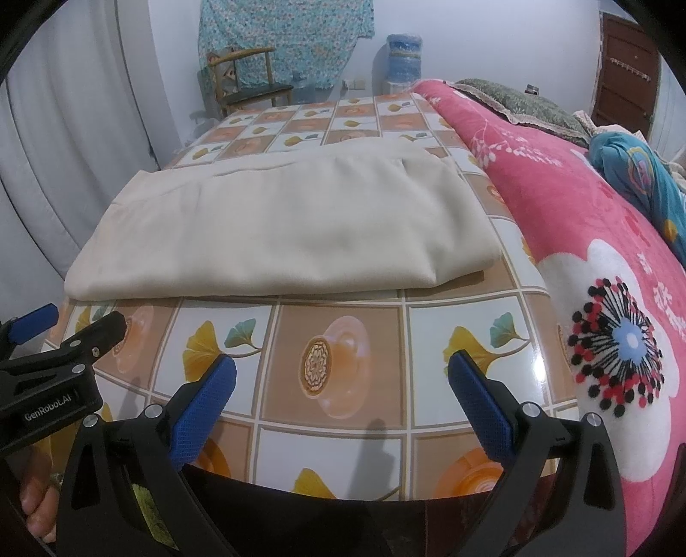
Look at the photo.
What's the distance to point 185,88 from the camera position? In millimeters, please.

1265 mm

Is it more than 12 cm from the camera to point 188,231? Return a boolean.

true

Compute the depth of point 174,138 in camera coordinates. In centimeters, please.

137.1 cm

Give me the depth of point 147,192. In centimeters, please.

31.1 cm

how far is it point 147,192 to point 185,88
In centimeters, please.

179.7 cm

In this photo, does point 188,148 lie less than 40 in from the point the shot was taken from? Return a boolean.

true

